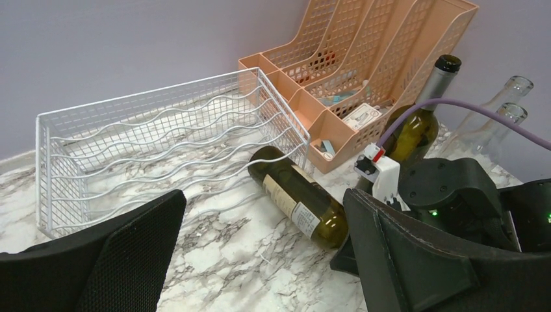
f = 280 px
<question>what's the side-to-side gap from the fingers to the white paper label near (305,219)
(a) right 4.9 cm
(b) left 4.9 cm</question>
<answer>a</answer>
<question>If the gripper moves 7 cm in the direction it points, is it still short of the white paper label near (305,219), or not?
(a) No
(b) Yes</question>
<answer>b</answer>
